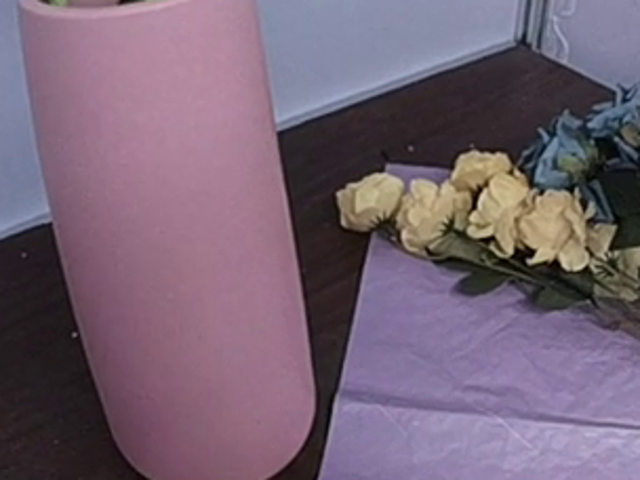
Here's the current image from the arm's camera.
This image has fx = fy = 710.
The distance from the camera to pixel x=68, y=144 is 0.25 m.
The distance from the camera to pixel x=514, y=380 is 0.43 m.
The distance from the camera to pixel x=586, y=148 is 0.49 m.
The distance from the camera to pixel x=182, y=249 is 0.27 m.
